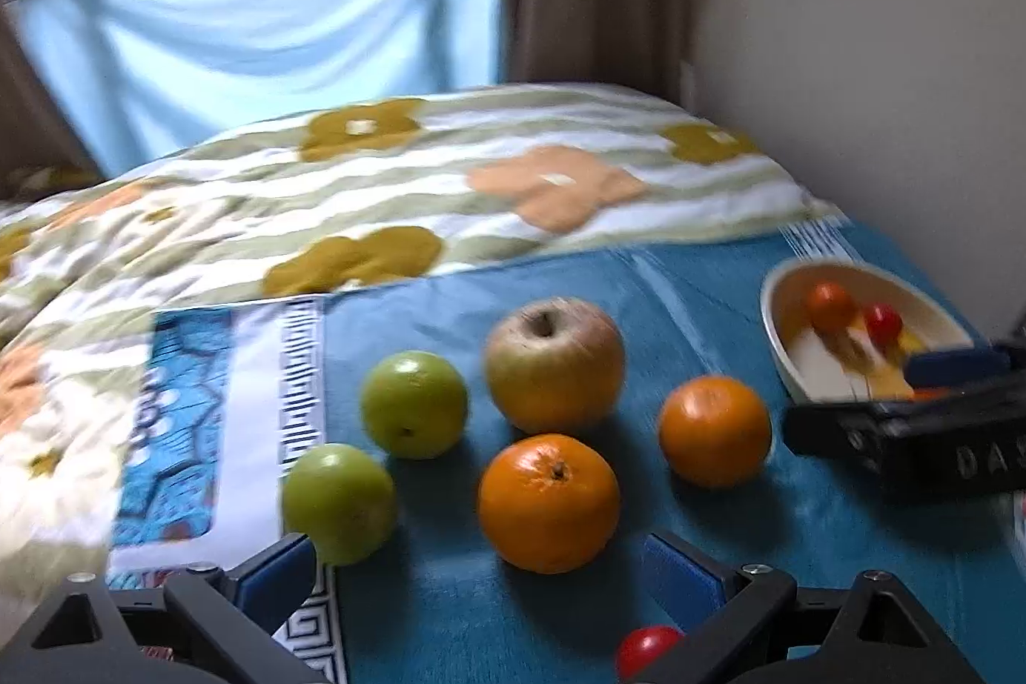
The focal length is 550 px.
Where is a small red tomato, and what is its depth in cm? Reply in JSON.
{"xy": [646, 644], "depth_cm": 19.5}
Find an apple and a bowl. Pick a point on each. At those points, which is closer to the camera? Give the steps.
Apple: at (552, 356), depth ≈ 25.9 cm
Bowl: at (799, 276), depth ≈ 34.6 cm
Compare the depths: 25.9 < 34.6
Closer to the camera: apple
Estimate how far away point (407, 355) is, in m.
0.28
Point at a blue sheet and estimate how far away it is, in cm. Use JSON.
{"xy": [433, 613], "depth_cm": 23.5}
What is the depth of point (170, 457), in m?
0.29
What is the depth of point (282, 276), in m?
0.74
